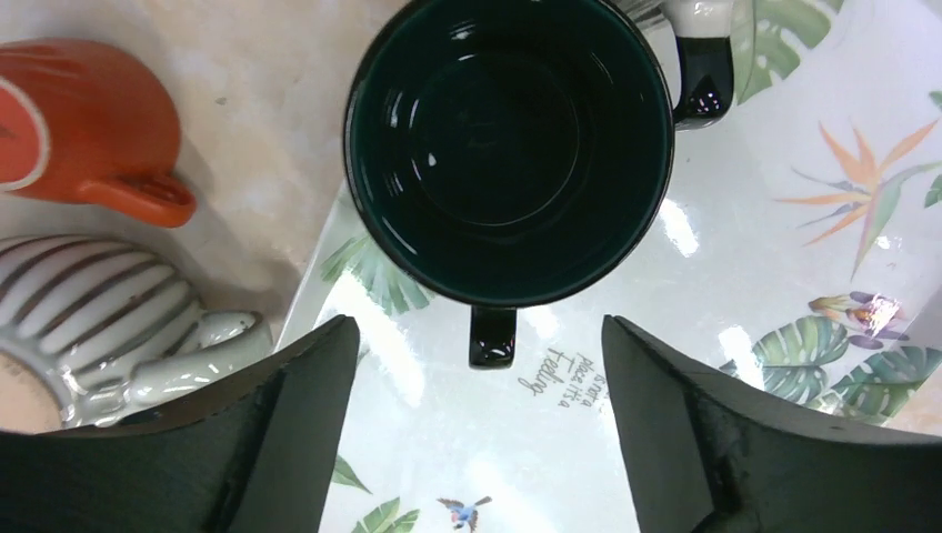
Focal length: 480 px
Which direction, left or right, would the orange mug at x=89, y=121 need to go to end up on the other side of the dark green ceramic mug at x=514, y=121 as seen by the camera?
right

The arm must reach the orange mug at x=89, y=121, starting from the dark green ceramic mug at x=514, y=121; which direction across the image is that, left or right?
left

